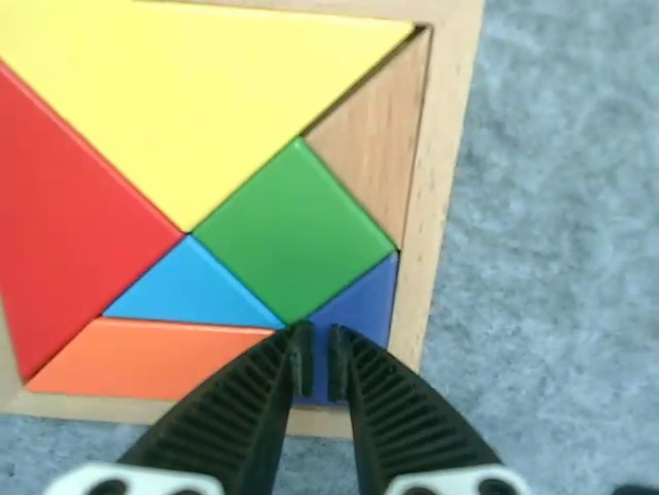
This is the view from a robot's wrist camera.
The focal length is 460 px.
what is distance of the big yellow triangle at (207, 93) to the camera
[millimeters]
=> 99
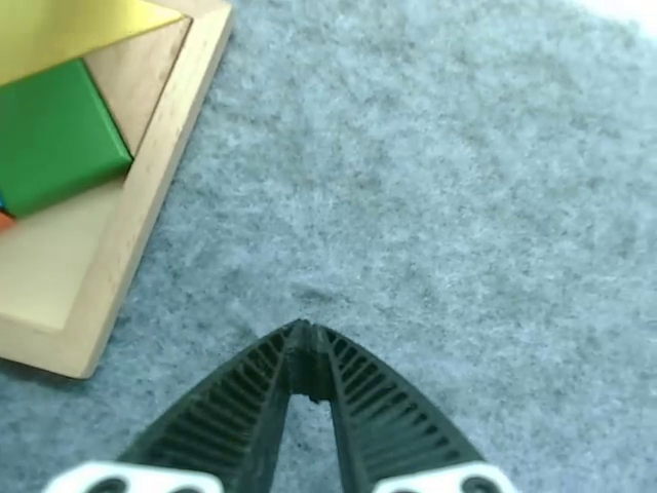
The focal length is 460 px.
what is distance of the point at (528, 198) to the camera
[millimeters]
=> 159
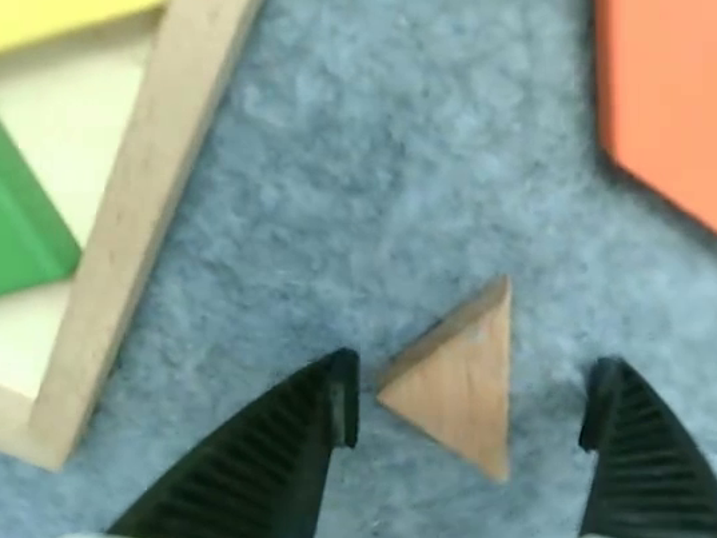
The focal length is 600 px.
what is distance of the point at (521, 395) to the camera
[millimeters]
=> 118
